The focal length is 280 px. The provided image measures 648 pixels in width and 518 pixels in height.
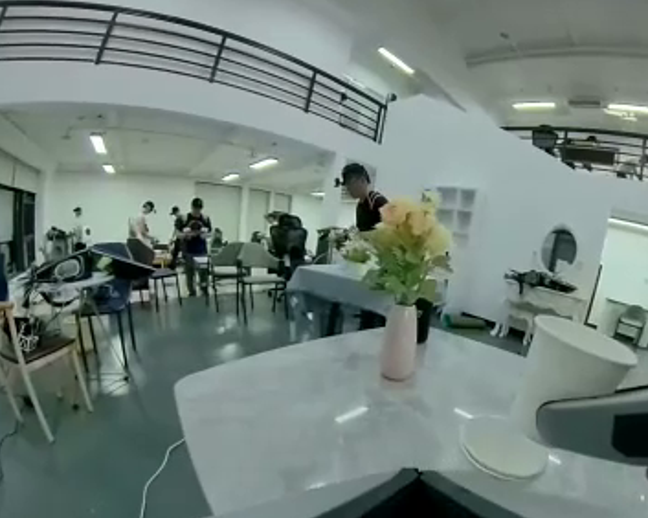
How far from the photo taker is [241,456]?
252 millimetres

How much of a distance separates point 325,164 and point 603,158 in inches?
196.37

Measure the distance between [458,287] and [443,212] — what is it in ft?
3.79

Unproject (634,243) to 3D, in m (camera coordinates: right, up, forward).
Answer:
(5.288, 0.710, 3.041)

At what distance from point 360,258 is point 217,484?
4.482 feet

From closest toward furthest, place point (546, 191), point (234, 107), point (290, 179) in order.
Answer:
point (546, 191) → point (234, 107) → point (290, 179)

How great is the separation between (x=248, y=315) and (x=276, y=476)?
3.26m

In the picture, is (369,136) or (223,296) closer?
(223,296)

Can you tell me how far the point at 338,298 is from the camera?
1526 mm

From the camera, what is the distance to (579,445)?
0.239ft

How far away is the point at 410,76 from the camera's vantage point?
6.00m

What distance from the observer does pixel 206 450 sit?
0.846 feet

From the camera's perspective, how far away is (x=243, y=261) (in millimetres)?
3132

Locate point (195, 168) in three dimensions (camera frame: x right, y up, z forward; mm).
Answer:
(-2541, 1811, 5711)

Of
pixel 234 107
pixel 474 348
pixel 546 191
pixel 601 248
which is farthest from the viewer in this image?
pixel 234 107

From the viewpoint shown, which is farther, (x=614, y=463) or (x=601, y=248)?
(x=601, y=248)

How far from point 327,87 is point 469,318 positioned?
14.134ft

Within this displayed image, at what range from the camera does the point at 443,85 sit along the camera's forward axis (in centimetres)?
610.2

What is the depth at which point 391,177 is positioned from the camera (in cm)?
486.2

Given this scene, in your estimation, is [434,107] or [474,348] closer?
[474,348]

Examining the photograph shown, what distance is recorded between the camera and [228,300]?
3.99m

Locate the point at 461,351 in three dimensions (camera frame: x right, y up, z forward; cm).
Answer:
(30.4, -20.3, 54.6)

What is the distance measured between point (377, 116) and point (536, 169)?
3231 mm
